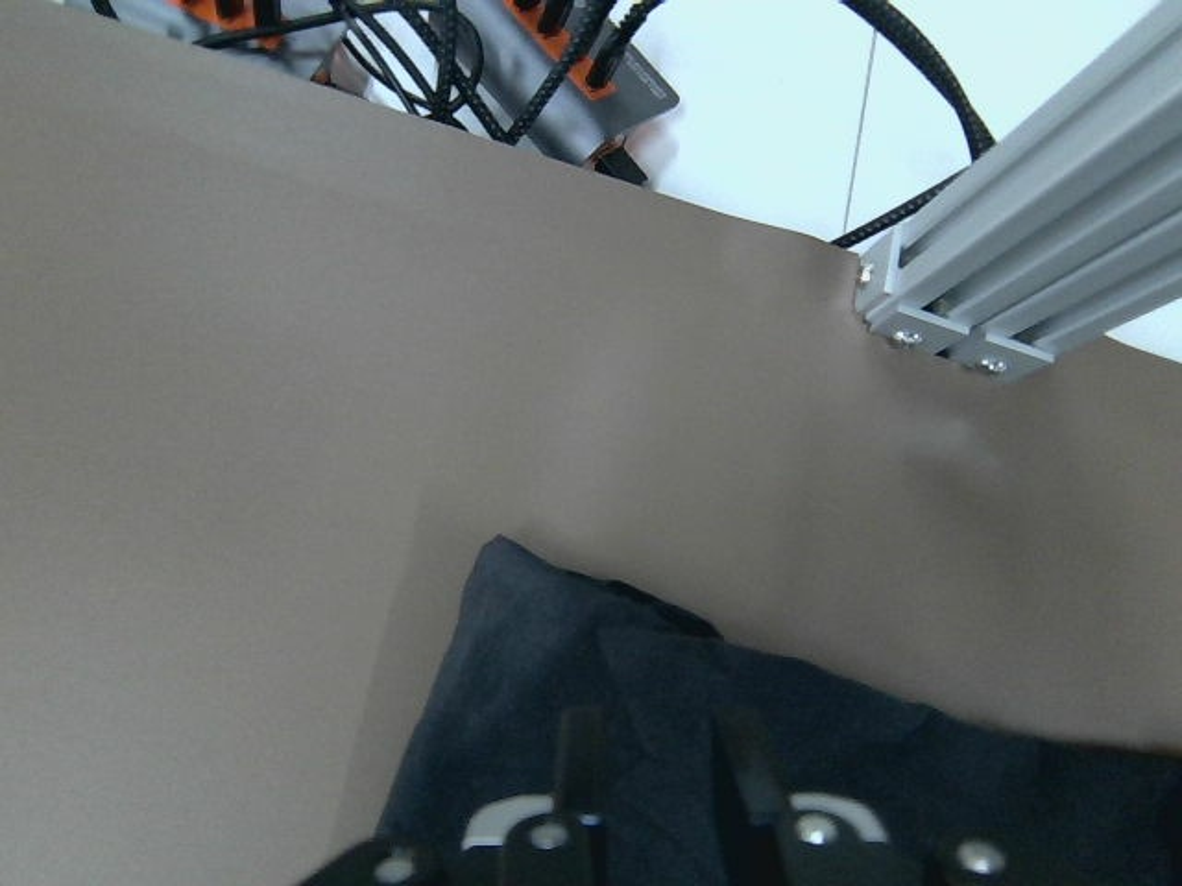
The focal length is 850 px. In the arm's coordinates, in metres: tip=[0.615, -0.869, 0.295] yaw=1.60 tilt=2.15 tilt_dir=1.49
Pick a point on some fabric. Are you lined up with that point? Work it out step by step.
Fabric: pixel (547, 641)
Going straight down, the gripper lands at: (662, 752)
Gap right in the image ≈ 0.051 m, ignoring height (the point only appears left of the landing spot because of the viewpoint)
Gap up in the image ≈ -0.002 m
Image right, in the arm's axes = (cos(yaw), sin(yaw)) = (cos(1.60), sin(1.60)) = (-0.029, 1.000)
Image up, in the arm's axes = (-sin(yaw), cos(yaw)) = (-1.000, -0.029)
Move = gap right * image right + gap up * image up = 0.051 * (-0.029, 1.000) + (-0.002) * (-1.000, -0.029) = (0.001, 0.051) m
New position = tip + move = (0.615, -0.869) + (0.001, 0.051) = (0.616, -0.818) m
Length of the move = sqrt(0.001^2 + 0.051^2) = 0.051 m
Lined up (within 0.02 m)? 0.051 >= 0.02, so no
